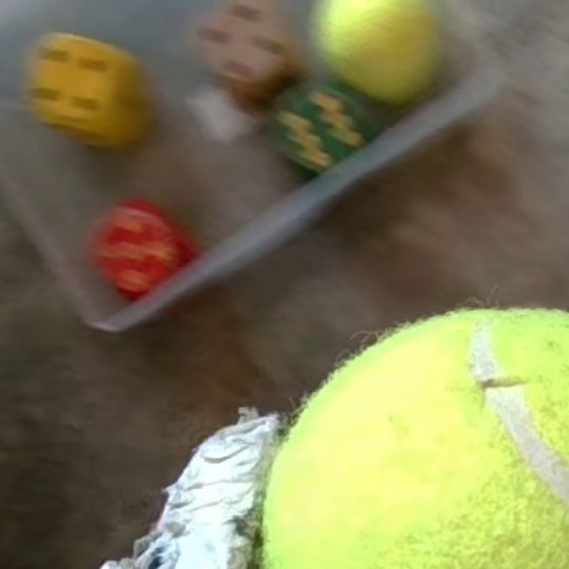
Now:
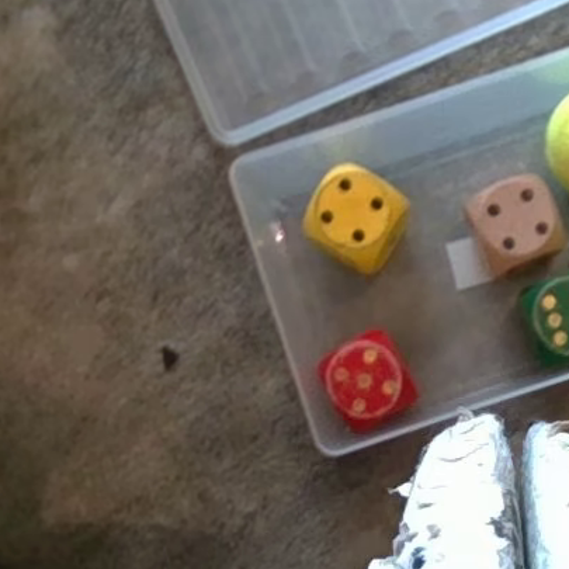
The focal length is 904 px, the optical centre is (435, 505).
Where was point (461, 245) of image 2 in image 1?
[208, 96]
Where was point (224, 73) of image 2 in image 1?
out of view
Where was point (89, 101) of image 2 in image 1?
out of view
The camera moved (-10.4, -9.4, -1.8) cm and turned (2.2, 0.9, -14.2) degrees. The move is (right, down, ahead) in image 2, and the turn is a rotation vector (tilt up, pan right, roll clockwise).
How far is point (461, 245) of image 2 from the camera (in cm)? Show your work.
In image 1: (208, 96)
Lens distortion: small
Corrected for the turn = (208, 96) rotated by (-2.2, -0.9, 14.2) degrees = (299, 92)
Parallax in x = 299 - 461 = -162 px
Pixels from centre = 299 - 435 = -136 px
Depth = (focal length · move right - pixels from centre · move ahead) / parallax = (904 · (-10.4) - (-136) · (-1.8)) / (-162) = (-9401.6 - 244.8) / (-162) = -9646.4 / (-162) = 59.5 cm
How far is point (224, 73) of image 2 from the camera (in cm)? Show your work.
In image 1: out of view, so can't triangulate
Depth by eye ≈ 58.4 cm
